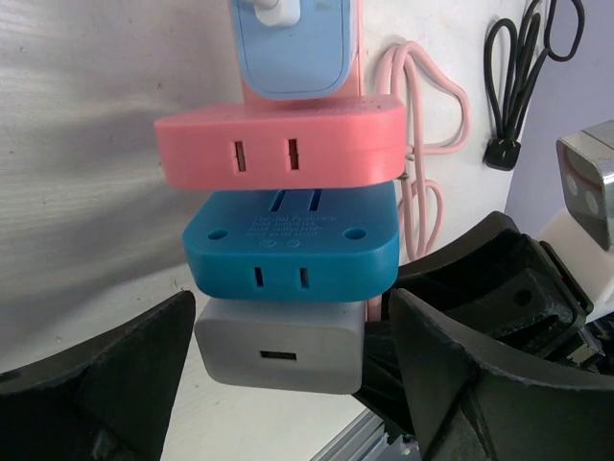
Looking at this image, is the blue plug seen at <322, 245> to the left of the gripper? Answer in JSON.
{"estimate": false}
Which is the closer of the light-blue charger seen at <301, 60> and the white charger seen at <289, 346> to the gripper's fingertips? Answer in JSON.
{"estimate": "white charger"}
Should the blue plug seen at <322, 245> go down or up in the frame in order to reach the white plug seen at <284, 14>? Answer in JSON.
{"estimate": "up"}
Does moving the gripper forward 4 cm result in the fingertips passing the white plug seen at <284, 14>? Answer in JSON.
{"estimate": true}
